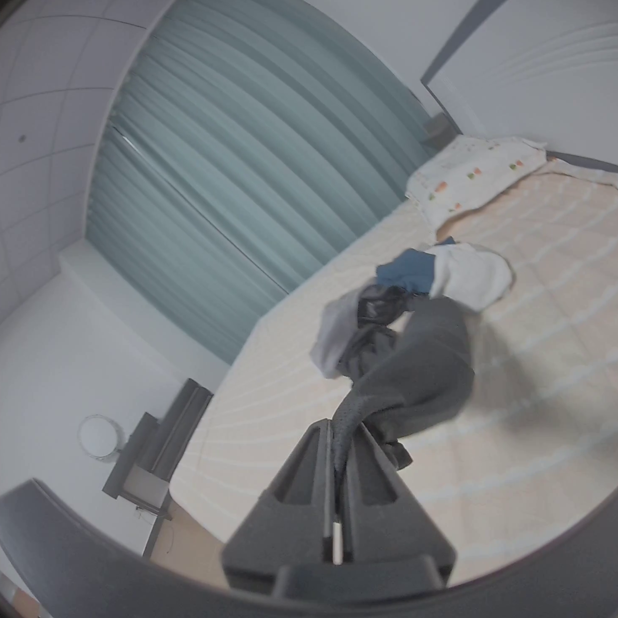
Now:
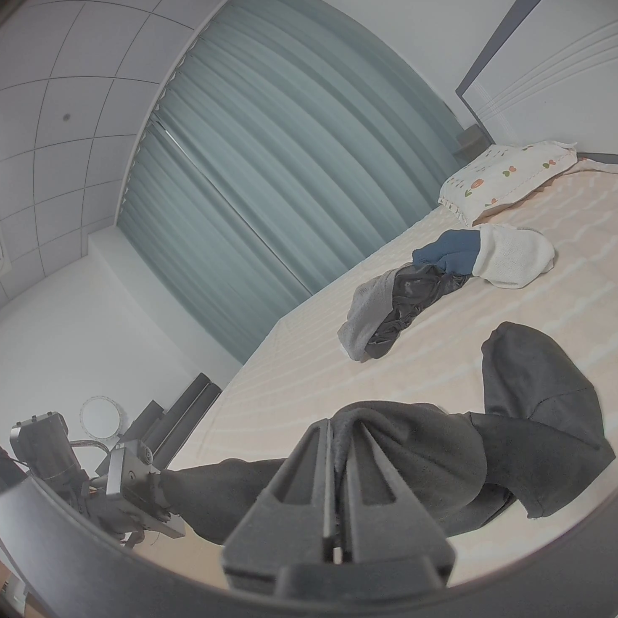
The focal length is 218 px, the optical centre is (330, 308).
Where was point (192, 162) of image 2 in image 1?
[154, 168]
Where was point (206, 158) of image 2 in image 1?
[167, 163]
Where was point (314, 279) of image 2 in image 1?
[289, 277]
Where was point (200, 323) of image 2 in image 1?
[181, 328]
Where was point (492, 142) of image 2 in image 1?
[460, 132]
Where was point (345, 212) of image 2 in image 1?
[314, 208]
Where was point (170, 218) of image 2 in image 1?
[138, 227]
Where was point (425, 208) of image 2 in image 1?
[393, 199]
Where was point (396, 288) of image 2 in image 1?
[359, 310]
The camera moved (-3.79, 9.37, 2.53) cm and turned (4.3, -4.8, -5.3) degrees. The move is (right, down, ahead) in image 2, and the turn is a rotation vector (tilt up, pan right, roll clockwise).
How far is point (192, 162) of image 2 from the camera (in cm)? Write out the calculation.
In image 1: (154, 168)
Lens distortion: too large to triangulate
Depth ≈ 153.5 cm
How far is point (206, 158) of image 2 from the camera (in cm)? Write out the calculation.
In image 1: (167, 163)
Lens distortion: too large to triangulate
Depth ≈ 149.5 cm
